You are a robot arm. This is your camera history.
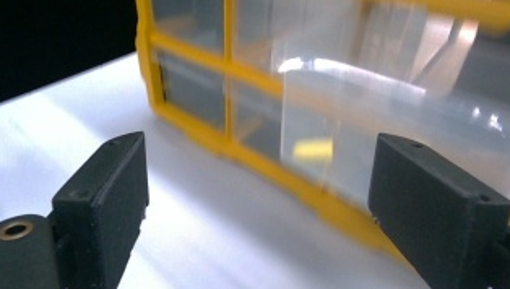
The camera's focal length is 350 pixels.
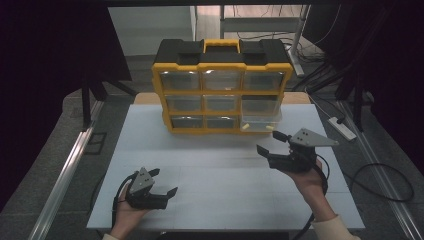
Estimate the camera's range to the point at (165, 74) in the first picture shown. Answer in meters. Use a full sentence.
Looking through the camera, the point at (165, 74) in the first picture shown is about 0.430m away.
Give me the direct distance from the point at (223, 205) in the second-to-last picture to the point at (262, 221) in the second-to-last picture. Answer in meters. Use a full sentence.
Between the point at (223, 205) in the second-to-last picture and the point at (262, 221) in the second-to-last picture, the distance is 0.043m.
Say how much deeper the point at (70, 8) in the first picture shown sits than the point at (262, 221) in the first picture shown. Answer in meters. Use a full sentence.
The depth of the point at (70, 8) in the first picture shown minus the depth of the point at (262, 221) in the first picture shown comes out to 0.674m.
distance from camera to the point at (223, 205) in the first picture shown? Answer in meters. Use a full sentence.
The z-distance from the camera to the point at (223, 205) in the first picture shown is 0.357m.
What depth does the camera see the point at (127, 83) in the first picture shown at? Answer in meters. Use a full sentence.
The point at (127, 83) in the first picture shown sits 0.541m from the camera.
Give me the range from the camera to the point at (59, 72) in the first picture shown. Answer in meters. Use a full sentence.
Measured from the camera, the point at (59, 72) in the first picture shown is 1.062m away.
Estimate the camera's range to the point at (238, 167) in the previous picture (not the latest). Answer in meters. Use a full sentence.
From where the picture was taken, the point at (238, 167) in the previous picture (not the latest) is about 0.401m away.
